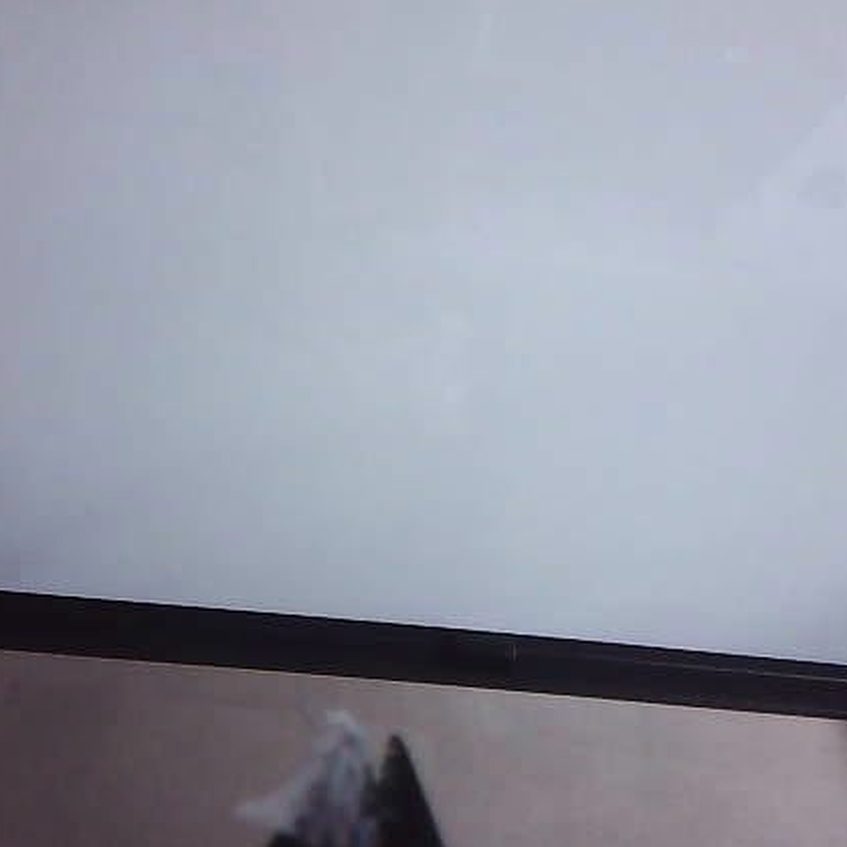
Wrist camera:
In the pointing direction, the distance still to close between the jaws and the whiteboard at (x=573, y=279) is 0.31 metres.
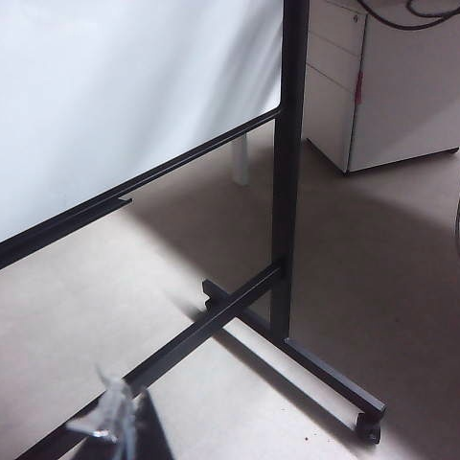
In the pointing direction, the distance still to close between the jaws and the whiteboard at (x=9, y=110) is 0.36 metres.
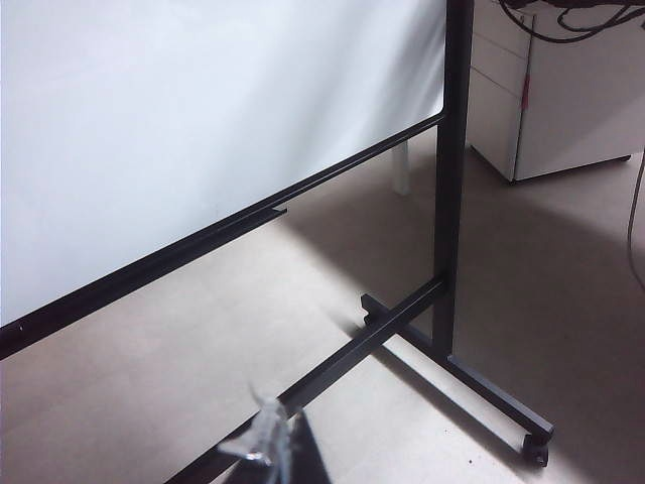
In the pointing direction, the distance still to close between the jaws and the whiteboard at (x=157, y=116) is 0.36 metres.
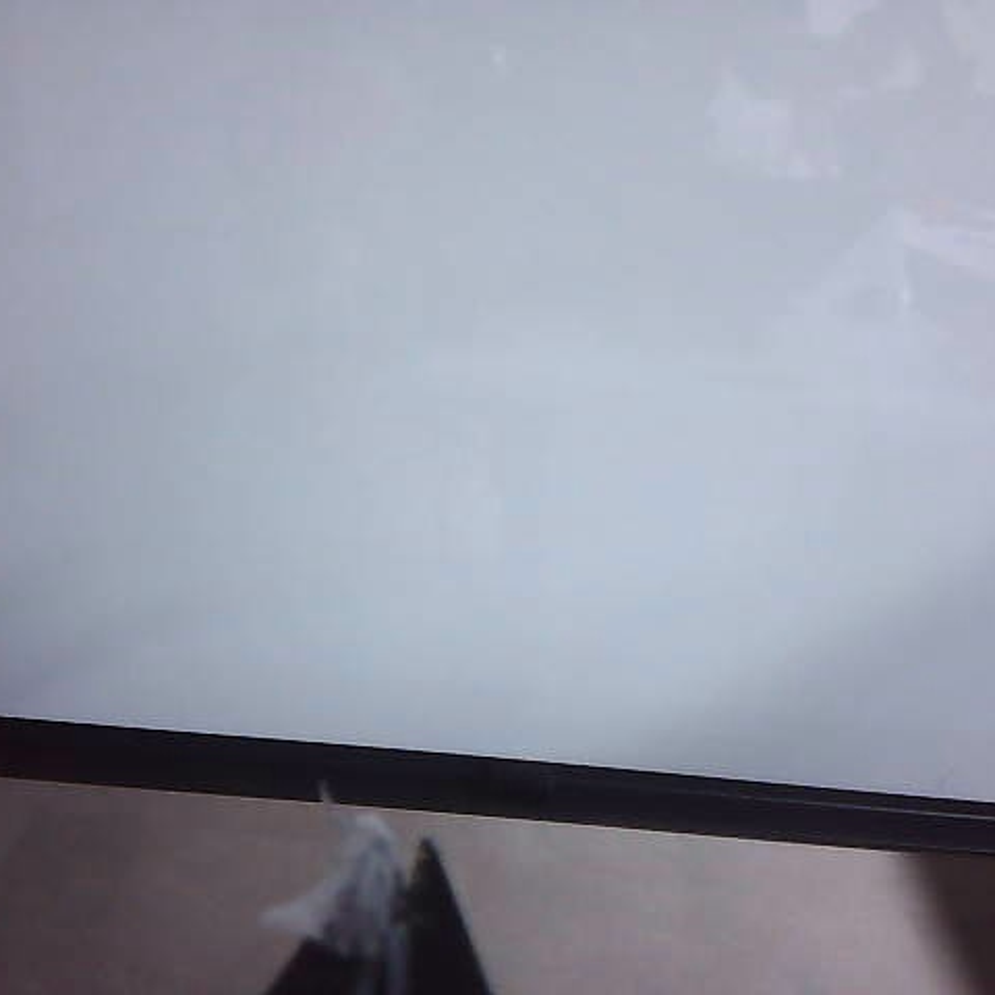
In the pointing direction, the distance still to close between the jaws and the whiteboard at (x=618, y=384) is 0.31 metres.
